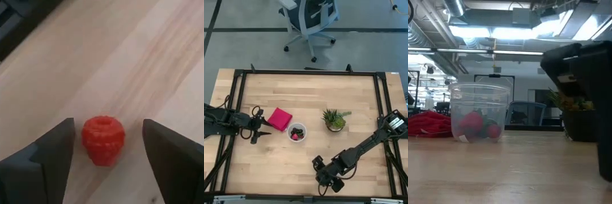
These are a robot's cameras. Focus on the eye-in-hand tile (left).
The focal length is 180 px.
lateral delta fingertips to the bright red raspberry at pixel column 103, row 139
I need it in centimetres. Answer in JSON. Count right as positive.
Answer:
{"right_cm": -0.4}
